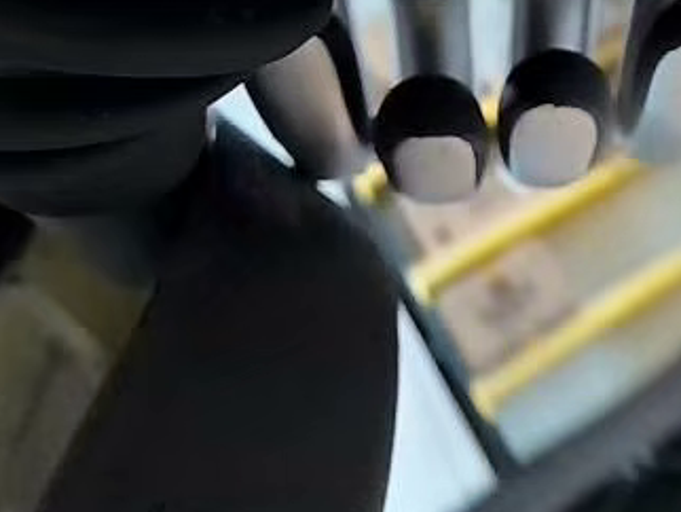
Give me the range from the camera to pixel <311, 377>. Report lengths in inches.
about 4.2 in
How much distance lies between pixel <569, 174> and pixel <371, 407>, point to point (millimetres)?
about 58 mm
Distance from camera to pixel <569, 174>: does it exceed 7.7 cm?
yes
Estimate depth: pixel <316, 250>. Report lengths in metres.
about 0.112 m
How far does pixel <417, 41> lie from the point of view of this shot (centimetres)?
about 11.0 cm
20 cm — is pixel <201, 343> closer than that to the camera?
yes
